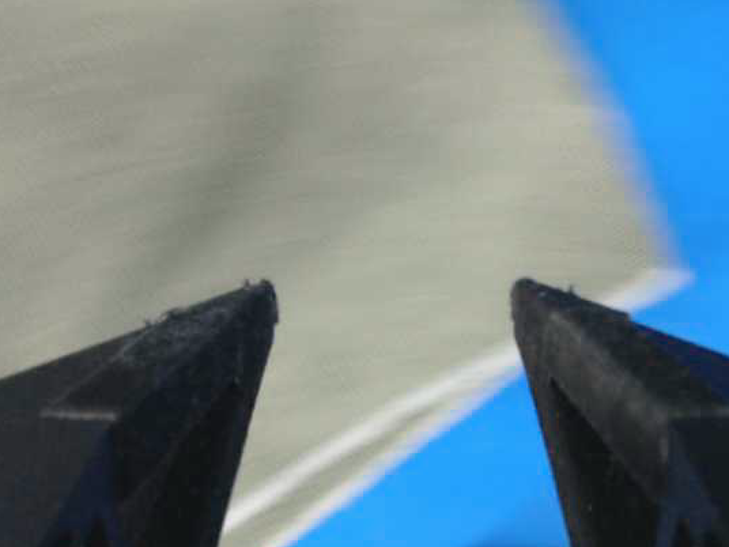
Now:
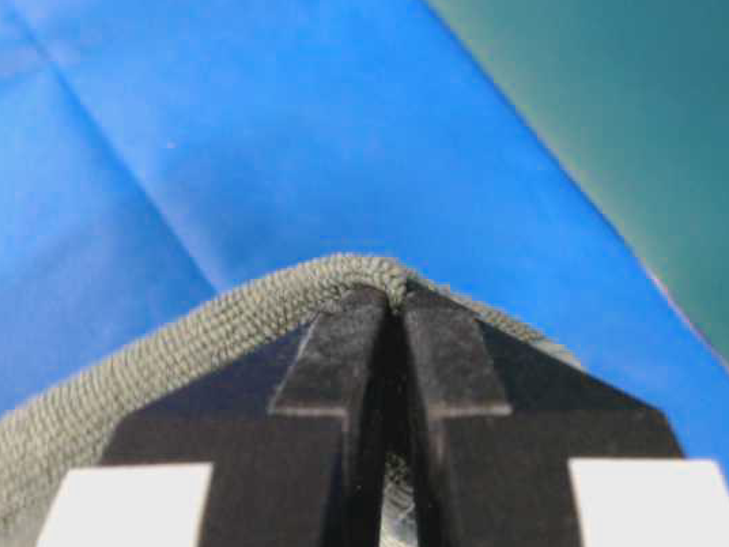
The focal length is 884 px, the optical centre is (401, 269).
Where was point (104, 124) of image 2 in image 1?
out of view
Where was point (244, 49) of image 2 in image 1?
out of view
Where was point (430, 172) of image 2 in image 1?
out of view
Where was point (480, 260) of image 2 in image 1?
out of view
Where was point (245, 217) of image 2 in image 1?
out of view
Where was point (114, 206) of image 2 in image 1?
out of view
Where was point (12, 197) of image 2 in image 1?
out of view
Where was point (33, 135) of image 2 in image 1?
out of view
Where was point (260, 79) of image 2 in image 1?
out of view
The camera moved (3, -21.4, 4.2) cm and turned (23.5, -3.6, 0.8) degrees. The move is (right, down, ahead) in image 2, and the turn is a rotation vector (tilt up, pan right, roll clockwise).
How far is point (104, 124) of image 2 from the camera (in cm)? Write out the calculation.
In image 1: out of view, so can't triangulate
Estimated depth ≈ 34.8 cm
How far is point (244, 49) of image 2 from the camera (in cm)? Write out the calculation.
In image 1: out of view, so can't triangulate
Estimated depth ≈ 36.0 cm
